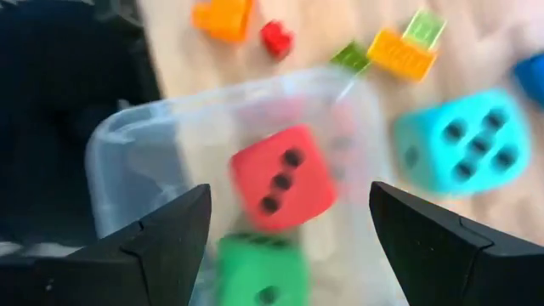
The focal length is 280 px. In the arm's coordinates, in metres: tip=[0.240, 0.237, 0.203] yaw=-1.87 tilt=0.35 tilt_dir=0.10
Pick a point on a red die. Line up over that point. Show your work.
Red die: at (285, 178)
Where the gripper would land: (303, 168)
Gap right in the picture ≈ -0.016 m
Gap up in the picture ≈ -0.008 m
Picture right, in the arm's axes = (cos(yaw), sin(yaw)) = (cos(-1.87), sin(-1.87)) = (-0.295, -0.956)
Picture up, in the arm's axes = (-sin(yaw), cos(yaw)) = (0.956, -0.295)
Move = gap right * picture right + gap up * picture up = -0.016 * (-0.295, -0.956) + (-0.008) * (0.956, -0.295) = (-0.003, 0.018) m
New position = tip + move = (0.240, 0.237) + (-0.003, 0.018) = (0.237, 0.255) m
Distance to move = sqrt((-0.003)^2 + 0.018^2) = 0.018 m
Lined up already (within 0.02 m)? 0.018 < 0.02, so yes
